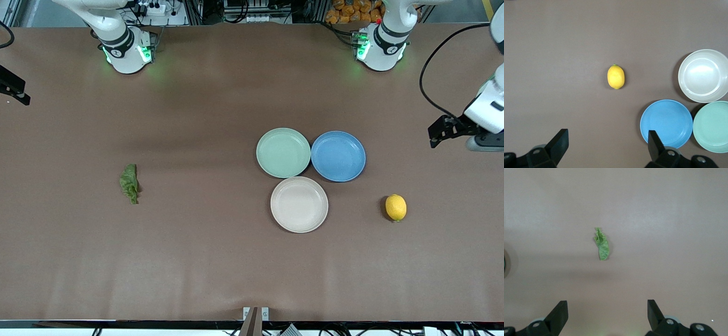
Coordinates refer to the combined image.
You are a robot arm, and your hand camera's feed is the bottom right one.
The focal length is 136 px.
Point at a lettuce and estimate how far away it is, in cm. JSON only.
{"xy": [601, 248], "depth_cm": 61.6}
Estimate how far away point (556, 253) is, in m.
0.640
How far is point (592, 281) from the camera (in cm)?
65.2
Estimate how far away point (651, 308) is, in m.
0.130
